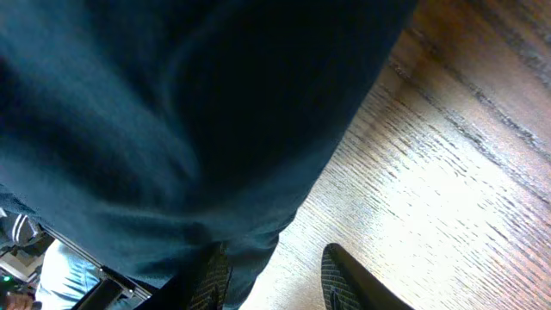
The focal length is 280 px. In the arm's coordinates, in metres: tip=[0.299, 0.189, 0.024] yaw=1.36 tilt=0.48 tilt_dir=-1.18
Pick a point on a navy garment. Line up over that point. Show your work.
Navy garment: at (181, 102)
Where the gripper would land: (302, 193)
Gap right in the picture ≈ -0.040 m
Gap up in the picture ≈ 0.043 m
Picture right, in the arm's axes = (cos(yaw), sin(yaw)) = (cos(1.36), sin(1.36)) = (0.209, 0.978)
Picture up, in the arm's axes = (-sin(yaw), cos(yaw)) = (-0.978, 0.209)
Move = gap right · picture right + gap up · picture up = -0.040 · (0.209, 0.978) + 0.043 · (-0.978, 0.209) = (-0.050, -0.030) m
Target = tip + move = (0.299, 0.189) + (-0.050, -0.030) = (0.249, 0.159) m
Length of the move = √((-0.050)² + (-0.030)²) = 0.058 m
Lined up before the move (within 0.02 m)? 0.058 ≥ 0.02, so no
